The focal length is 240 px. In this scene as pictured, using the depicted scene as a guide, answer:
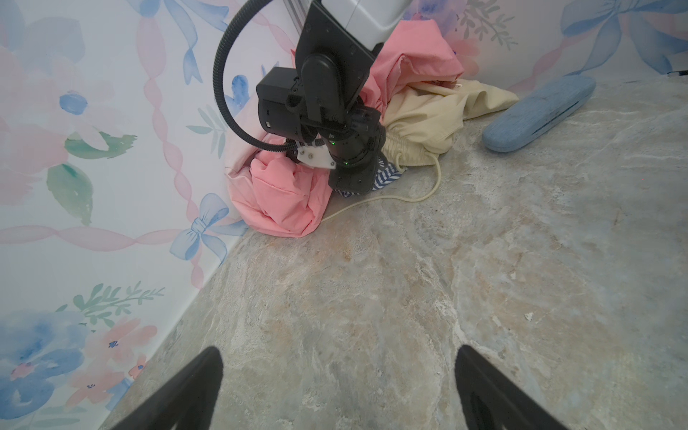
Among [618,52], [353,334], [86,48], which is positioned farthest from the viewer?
[618,52]

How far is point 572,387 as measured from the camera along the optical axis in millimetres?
205

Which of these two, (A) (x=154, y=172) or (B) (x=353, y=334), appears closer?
(B) (x=353, y=334)

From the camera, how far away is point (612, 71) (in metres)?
0.40

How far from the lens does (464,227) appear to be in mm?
331

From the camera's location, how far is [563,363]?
21.6cm

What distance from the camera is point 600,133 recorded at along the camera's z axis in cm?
32.3

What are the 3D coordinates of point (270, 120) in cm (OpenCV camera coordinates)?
(-8.0, -10.9, 28.4)

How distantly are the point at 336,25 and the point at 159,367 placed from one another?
1.822 ft

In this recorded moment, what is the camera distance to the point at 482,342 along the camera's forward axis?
25.0 centimetres

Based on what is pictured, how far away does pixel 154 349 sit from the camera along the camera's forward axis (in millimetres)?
478

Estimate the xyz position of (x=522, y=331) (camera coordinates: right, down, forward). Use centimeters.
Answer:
(18.4, 10.5, 24.1)

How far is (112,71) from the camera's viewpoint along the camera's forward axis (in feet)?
1.26

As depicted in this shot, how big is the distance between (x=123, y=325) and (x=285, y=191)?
1.280ft

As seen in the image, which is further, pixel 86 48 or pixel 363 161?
pixel 86 48

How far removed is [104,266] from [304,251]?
339 mm

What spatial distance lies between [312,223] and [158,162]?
11.97 inches
